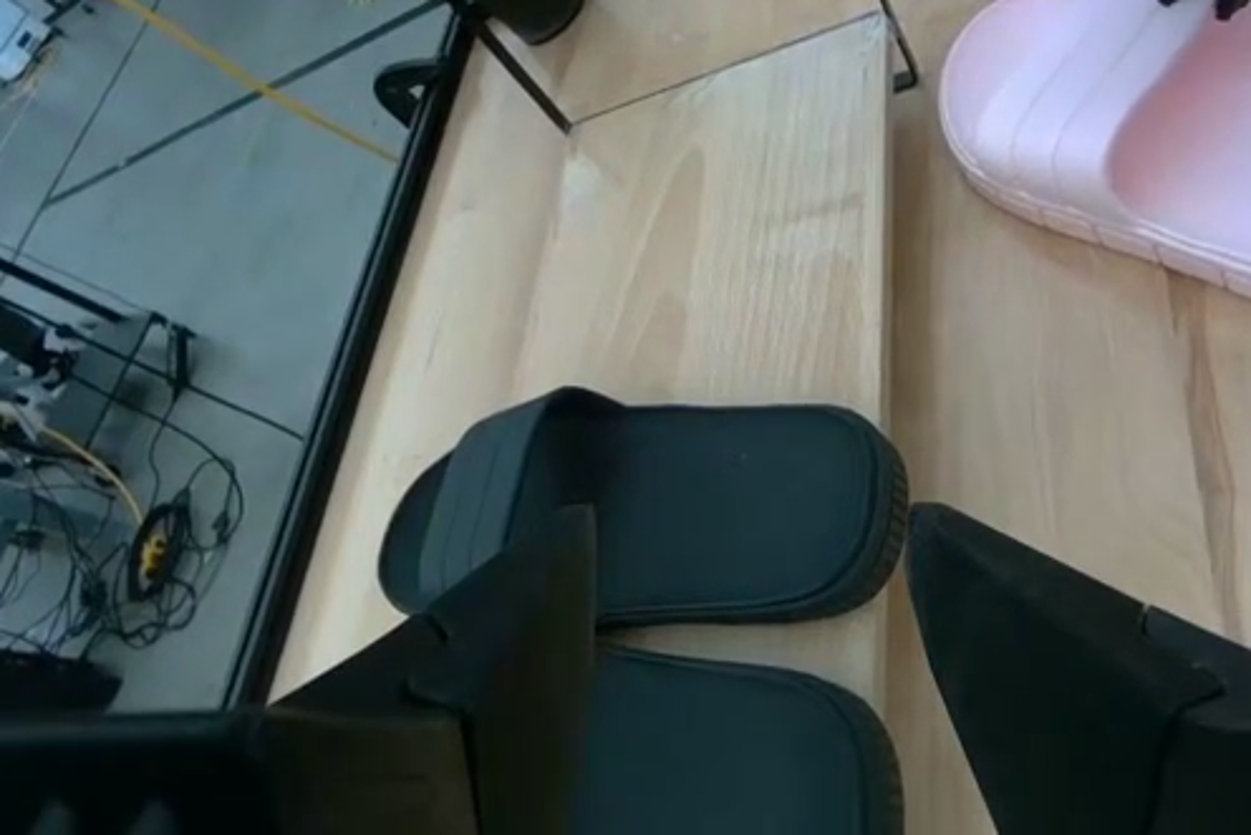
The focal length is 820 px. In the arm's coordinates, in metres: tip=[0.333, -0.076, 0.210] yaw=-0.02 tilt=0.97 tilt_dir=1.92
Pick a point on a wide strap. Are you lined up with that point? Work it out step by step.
Wide strap: at (472, 518)
Spot straight below the gripper: (1009, 736)
Gap right in the picture ≈ -0.165 m
Gap up in the picture ≈ 0.077 m
Picture right, in the arm's axes = (cos(yaw), sin(yaw)) = (cos(-0.02), sin(-0.02)) = (1.000, -0.020)
Picture up, in the arm's axes = (-sin(yaw), cos(yaw)) = (0.020, 1.000)
Move = gap right · picture right + gap up · picture up = -0.165 · (1.000, -0.020) + 0.077 · (0.020, 1.000) = (-0.163, 0.080) m
Goal = tip + move = (0.333, -0.076) + (-0.163, 0.080) = (0.170, 0.004) m
Distance to move = √((-0.163)² + 0.080²) = 0.182 m
Lined up (within 0.02 m)? 0.182 ≥ 0.02, so no
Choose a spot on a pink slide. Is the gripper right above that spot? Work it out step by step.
Pink slide: at (1166, 132)
Spot straight below the gripper: (1009, 736)
Gap right in the picture ≈ 0.102 m
Gap up in the picture ≈ 0.195 m
Picture right, in the arm's axes = (cos(yaw), sin(yaw)) = (cos(-0.02), sin(-0.02)) = (1.000, -0.020)
Picture up, in the arm's axes = (-sin(yaw), cos(yaw)) = (0.020, 1.000)
Move = gap right · picture right + gap up · picture up = 0.102 · (1.000, -0.020) + 0.195 · (0.020, 1.000) = (0.106, 0.193) m
Goal = tip + move = (0.333, -0.076) + (0.106, 0.193) = (0.439, 0.117) m
Distance to move = √(0.106² + 0.193²) = 0.220 m
Lined up (within 0.02 m)? 0.220 ≥ 0.02, so no
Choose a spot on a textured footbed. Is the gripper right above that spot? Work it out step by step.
Textured footbed: at (747, 498)
Spot straight below the gripper: (1009, 736)
Gap right in the picture ≈ -0.064 m
Gap up in the picture ≈ 0.076 m
Picture right, in the arm's axes = (cos(yaw), sin(yaw)) = (cos(-0.02), sin(-0.02)) = (1.000, -0.020)
Picture up, in the arm's axes = (-sin(yaw), cos(yaw)) = (0.020, 1.000)
Move = gap right · picture right + gap up · picture up = -0.064 · (1.000, -0.020) + 0.076 · (0.020, 1.000) = (-0.062, 0.077) m
Goal = tip + move = (0.333, -0.076) + (-0.062, 0.077) = (0.271, 0.001) m
Distance to move = √((-0.062)² + 0.077²) = 0.099 m
Lined up (within 0.02 m)? 0.099 ≥ 0.02, so no
